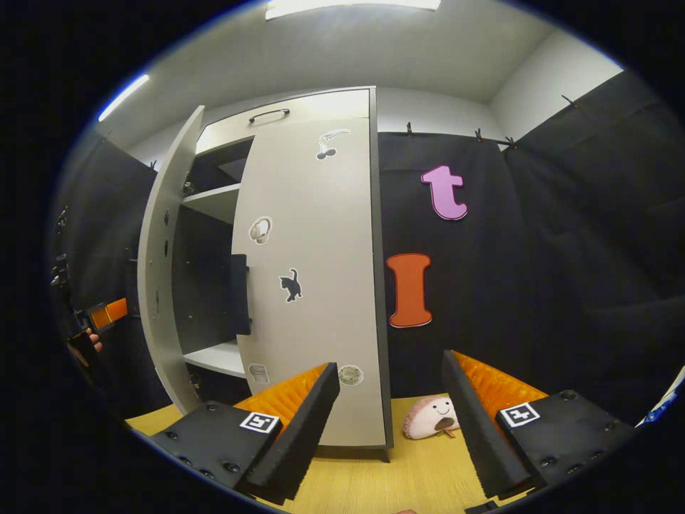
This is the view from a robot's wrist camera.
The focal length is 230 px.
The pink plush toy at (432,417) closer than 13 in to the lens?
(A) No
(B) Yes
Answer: A
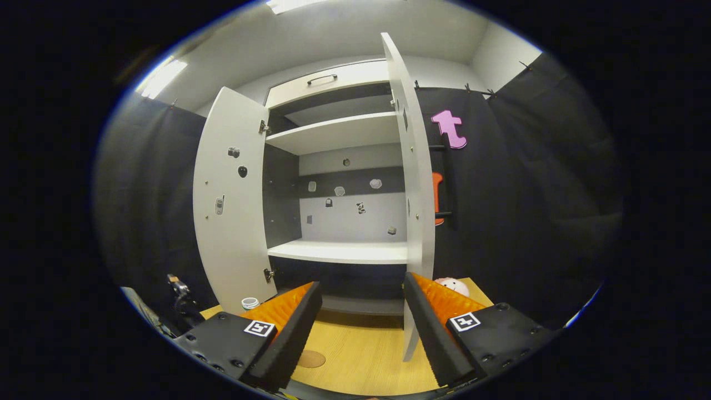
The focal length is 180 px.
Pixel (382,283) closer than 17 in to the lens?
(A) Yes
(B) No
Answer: B
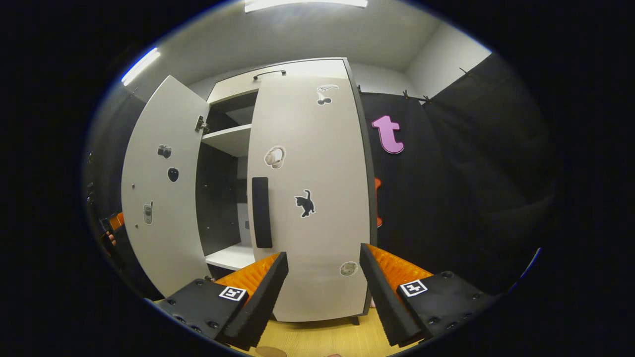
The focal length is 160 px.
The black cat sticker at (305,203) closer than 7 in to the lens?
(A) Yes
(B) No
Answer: B
